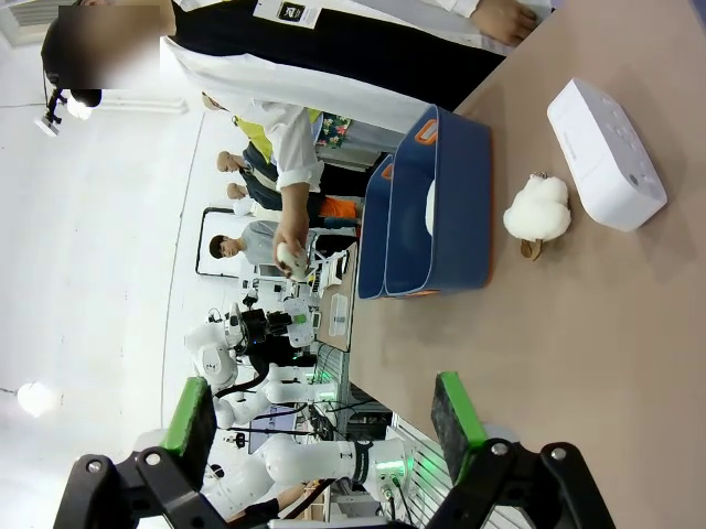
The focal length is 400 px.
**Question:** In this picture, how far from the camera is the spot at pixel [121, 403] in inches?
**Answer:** 151 inches, roughly.

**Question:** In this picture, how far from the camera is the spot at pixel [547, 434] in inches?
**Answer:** 15 inches, roughly.

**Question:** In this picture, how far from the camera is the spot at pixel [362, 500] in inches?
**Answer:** 74 inches, roughly.

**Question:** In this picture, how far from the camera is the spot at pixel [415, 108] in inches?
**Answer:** 29 inches, roughly.

